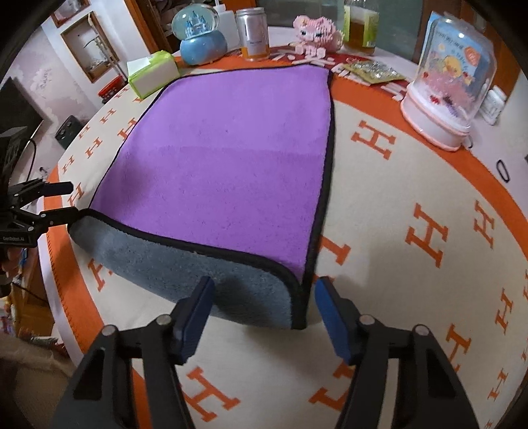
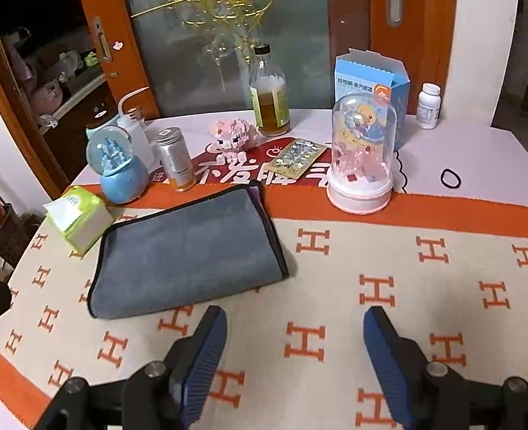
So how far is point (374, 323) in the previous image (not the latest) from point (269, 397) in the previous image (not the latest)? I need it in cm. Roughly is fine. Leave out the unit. 11
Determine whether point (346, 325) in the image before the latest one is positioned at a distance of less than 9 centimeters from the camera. Yes
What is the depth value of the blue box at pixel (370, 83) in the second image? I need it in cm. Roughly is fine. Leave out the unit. 43
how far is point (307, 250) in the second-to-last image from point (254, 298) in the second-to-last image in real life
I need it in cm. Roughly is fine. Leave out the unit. 5
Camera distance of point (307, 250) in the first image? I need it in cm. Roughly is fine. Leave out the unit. 15
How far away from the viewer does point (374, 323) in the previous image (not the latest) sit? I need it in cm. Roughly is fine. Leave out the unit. 7
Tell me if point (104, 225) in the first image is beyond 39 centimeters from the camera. No
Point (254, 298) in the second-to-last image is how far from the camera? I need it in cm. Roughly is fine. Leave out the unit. 12
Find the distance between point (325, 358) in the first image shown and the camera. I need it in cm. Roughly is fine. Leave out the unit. 12
